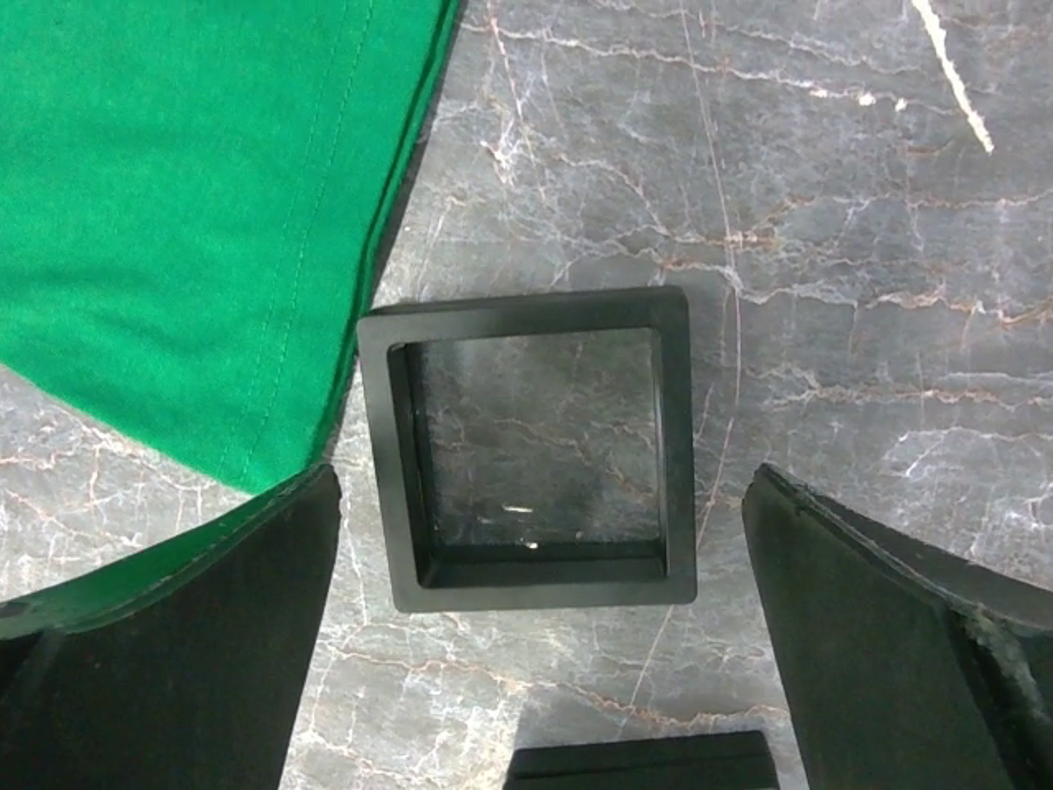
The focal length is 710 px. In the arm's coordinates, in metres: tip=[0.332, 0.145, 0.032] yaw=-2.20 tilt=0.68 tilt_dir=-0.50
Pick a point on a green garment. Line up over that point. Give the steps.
Green garment: at (132, 157)
Where the gripper would land: (551, 446)
Error right in the picture ≈ -0.097 m
Error up in the picture ≈ 0.068 m
Picture right, in the arm's axes = (cos(yaw), sin(yaw)) = (cos(-2.20), sin(-2.20)) = (-0.589, -0.808)
Picture up, in the arm's axes = (-sin(yaw), cos(yaw)) = (0.808, -0.589)
Move = error right × picture right + error up × picture up = -0.097 × (-0.589, -0.808) + 0.068 × (0.808, -0.589) = (0.112, 0.038) m
Target = tip + move = (0.332, 0.145) + (0.112, 0.038) = (0.444, 0.183) m
Length of the move = √(0.112² + 0.038²) = 0.118 m
Lined up to begin with (within 0.02 m)? 0.118 ≥ 0.02, so no
